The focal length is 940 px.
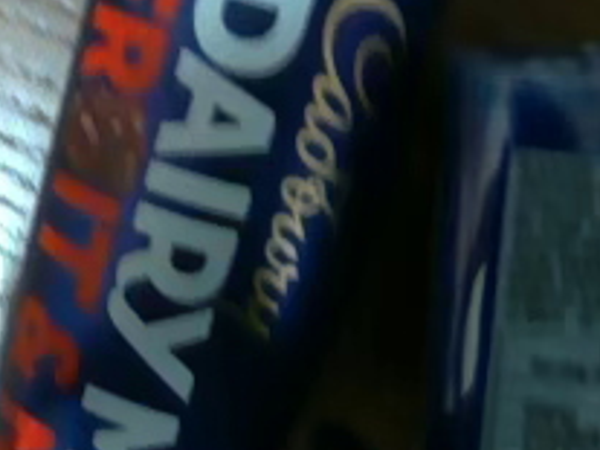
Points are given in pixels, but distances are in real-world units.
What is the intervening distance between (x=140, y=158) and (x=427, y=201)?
0.032 m

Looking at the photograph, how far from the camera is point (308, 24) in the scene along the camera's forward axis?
82mm

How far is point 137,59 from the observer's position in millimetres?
84

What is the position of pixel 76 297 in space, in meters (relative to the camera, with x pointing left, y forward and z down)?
(0.022, 0.090, 0.007)

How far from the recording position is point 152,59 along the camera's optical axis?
8.3cm

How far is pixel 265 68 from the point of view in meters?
0.082

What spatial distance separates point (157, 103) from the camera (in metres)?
0.084

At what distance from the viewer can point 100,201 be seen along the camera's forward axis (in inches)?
3.44

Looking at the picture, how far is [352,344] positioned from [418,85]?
0.029 metres

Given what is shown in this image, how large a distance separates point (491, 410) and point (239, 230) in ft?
0.085

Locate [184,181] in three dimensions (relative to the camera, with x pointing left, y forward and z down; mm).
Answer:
(11, 85, -4)

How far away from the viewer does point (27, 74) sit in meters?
0.099

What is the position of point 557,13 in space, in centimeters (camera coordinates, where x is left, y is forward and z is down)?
(-2.5, 9.8, -2.1)

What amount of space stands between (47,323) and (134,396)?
0.011m

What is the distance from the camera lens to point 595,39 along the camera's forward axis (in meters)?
0.099

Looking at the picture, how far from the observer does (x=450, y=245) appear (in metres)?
0.088

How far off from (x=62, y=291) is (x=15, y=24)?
1.17 inches
